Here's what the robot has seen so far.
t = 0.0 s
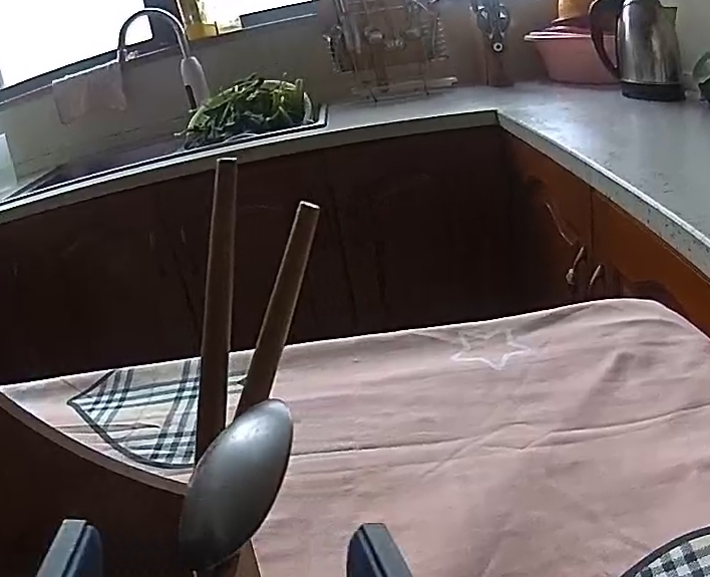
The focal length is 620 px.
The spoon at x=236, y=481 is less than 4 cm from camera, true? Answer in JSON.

{"answer": false}

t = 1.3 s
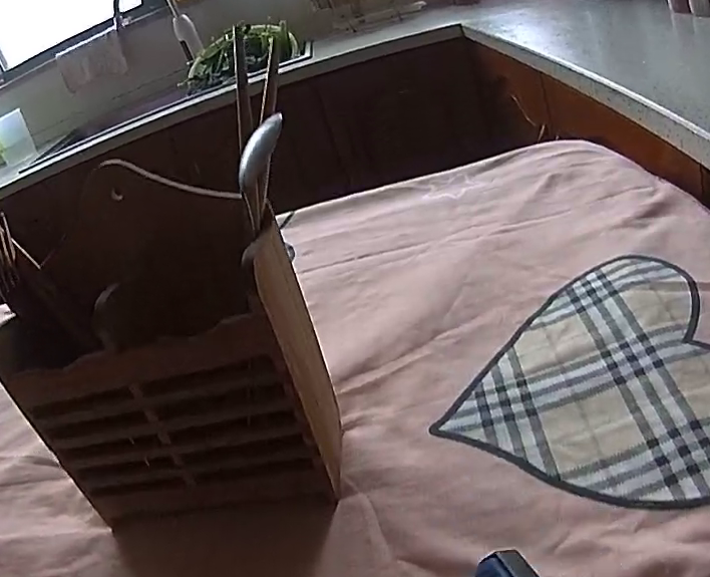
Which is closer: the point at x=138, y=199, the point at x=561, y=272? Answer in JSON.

{"answer": "point at x=138, y=199"}

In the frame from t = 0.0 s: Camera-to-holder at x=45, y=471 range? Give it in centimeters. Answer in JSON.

{"answer_cm": 14.3}

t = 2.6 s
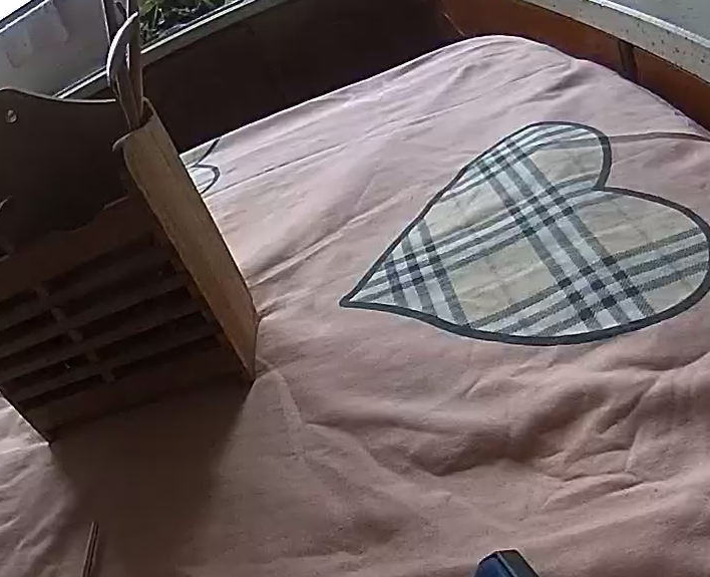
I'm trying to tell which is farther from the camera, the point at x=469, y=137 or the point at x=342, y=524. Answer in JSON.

{"answer": "point at x=469, y=137"}

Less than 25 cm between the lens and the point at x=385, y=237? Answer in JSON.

{"answer": false}

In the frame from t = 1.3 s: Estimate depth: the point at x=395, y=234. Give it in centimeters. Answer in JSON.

{"answer_cm": 55.8}

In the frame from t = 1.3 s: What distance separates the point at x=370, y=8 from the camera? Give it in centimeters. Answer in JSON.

{"answer_cm": 161.0}

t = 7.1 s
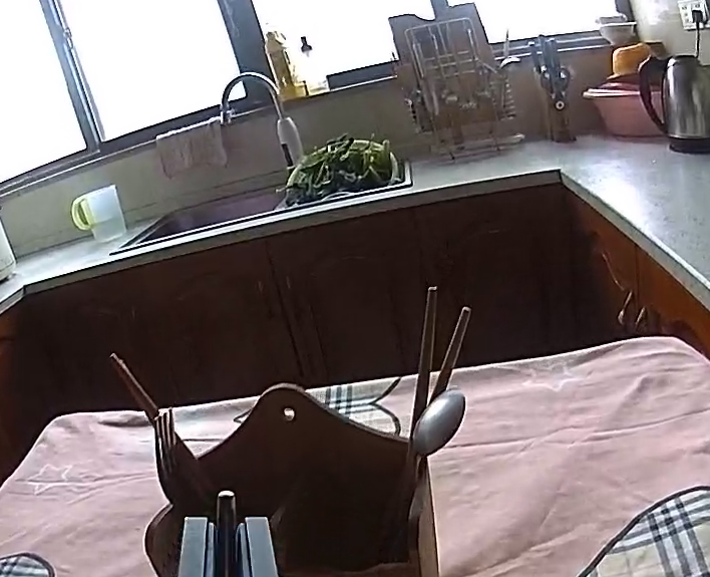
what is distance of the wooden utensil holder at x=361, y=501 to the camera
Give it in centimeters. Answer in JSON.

{"answer_cm": 32.8}

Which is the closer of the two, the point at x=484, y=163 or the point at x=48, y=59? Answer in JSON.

{"answer": "point at x=484, y=163"}

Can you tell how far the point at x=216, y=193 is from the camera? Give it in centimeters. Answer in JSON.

{"answer_cm": 196.9}

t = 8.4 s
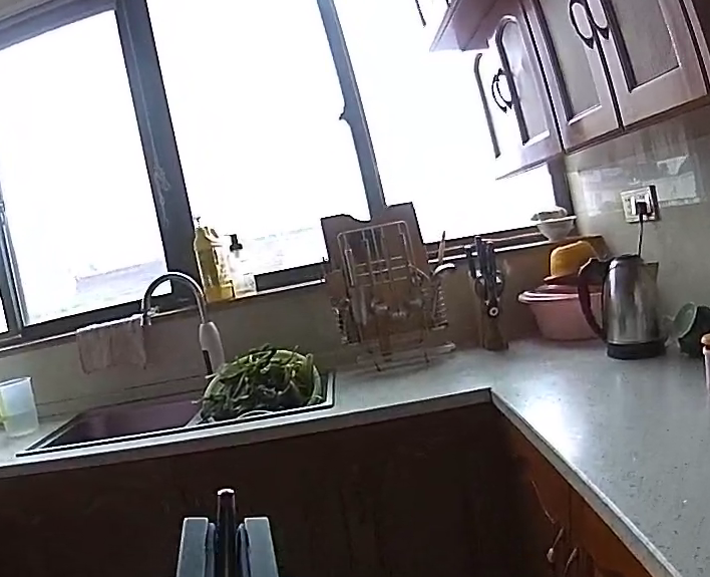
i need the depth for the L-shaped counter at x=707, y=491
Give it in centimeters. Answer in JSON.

{"answer_cm": 63.2}

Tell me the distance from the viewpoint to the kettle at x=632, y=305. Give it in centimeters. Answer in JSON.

{"answer_cm": 131.2}

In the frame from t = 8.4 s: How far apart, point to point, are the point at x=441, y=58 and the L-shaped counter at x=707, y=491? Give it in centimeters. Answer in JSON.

{"answer_cm": 171.7}

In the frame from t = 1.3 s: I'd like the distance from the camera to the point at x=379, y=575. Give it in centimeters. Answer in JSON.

{"answer_cm": 25.7}

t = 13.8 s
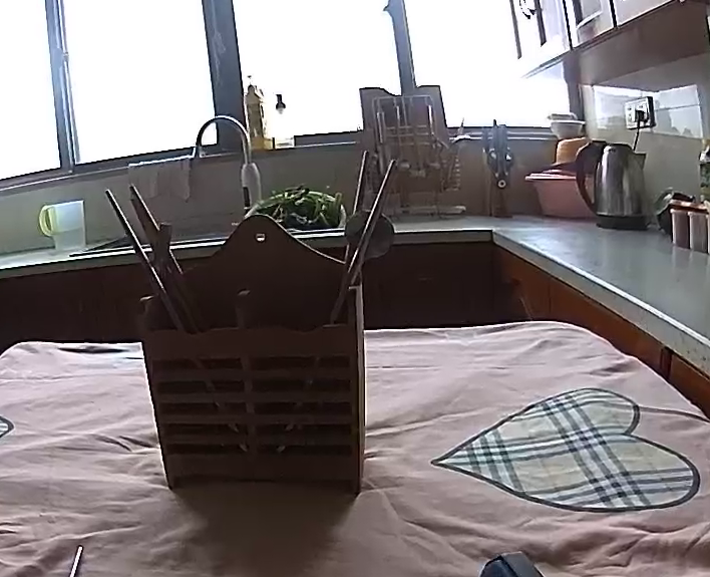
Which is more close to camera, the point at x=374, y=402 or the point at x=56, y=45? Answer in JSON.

{"answer": "point at x=374, y=402"}

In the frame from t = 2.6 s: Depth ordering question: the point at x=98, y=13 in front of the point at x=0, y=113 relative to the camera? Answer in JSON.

{"answer": false}

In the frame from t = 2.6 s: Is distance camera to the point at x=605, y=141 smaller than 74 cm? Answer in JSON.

{"answer": true}

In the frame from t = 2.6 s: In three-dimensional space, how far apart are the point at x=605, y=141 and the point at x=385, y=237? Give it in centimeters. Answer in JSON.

{"answer_cm": 15.7}

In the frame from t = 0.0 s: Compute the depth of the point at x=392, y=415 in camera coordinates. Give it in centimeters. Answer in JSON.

{"answer_cm": 41.0}

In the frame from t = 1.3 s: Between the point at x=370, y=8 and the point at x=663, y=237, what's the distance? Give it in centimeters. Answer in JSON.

{"answer_cm": 141.0}

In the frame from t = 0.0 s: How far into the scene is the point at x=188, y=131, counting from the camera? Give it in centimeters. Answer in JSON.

{"answer_cm": 142.8}

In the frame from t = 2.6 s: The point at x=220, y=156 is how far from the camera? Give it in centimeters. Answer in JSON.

{"answer_cm": 61.2}

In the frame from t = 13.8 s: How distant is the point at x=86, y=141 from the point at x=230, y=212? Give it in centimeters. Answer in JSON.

{"answer_cm": 74.5}

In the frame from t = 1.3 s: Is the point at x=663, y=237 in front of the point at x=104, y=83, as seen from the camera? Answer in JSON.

{"answer": true}

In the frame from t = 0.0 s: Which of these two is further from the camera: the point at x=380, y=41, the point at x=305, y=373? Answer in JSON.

{"answer": "point at x=380, y=41"}

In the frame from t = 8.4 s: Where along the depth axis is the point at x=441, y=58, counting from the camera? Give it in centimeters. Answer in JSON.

{"answer_cm": 201.9}

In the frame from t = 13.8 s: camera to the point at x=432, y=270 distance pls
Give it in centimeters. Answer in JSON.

{"answer_cm": 156.3}

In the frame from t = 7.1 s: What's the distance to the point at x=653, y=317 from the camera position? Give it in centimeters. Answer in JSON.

{"answer_cm": 89.1}

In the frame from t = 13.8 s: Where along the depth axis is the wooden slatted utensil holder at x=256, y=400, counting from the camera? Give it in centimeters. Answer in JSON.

{"answer_cm": 40.2}

